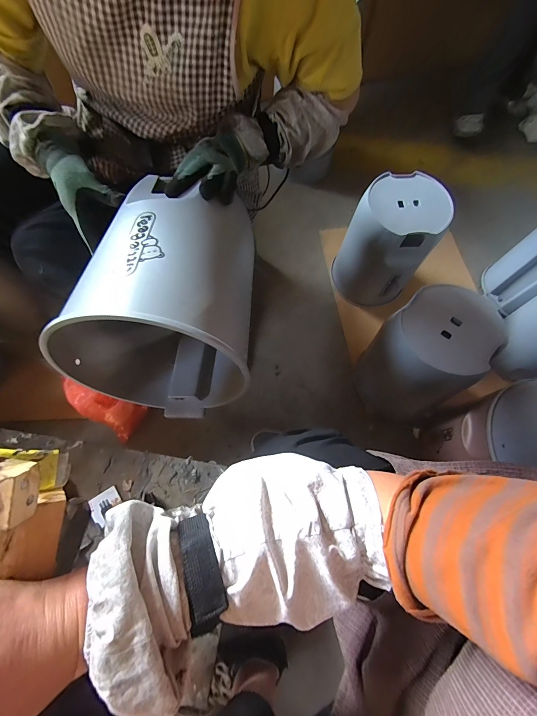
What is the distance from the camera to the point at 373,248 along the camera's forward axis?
2.706 ft

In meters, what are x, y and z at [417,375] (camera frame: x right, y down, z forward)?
(0.333, 0.040, 0.671)

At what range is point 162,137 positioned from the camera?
0.500 metres

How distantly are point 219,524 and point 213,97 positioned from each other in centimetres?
56.3

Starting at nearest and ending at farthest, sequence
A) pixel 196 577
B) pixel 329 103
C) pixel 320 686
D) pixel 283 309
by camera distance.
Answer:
pixel 196 577
pixel 329 103
pixel 320 686
pixel 283 309

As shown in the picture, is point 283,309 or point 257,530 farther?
point 283,309

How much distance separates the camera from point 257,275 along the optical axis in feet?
3.560

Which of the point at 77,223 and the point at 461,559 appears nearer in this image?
the point at 461,559

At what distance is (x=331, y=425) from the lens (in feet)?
2.979

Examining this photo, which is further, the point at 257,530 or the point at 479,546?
the point at 257,530

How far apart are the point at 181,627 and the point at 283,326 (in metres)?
0.881

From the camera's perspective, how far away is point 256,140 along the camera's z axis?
1.678ft

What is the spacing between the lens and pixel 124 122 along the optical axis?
509mm

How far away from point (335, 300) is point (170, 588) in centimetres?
97.6

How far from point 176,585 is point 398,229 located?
82.4 centimetres

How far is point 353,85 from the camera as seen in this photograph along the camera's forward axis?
1.693 feet

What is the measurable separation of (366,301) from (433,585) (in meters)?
0.931

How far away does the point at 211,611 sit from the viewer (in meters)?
0.199

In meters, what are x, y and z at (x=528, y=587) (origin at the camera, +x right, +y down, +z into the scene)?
(0.133, 0.117, 0.153)

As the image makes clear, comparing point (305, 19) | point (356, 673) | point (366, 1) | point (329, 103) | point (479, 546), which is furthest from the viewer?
point (366, 1)

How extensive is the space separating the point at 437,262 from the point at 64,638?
144.2 centimetres

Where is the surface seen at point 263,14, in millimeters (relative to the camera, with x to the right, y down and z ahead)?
(-7, -457, 399)

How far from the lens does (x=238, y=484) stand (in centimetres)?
25.7
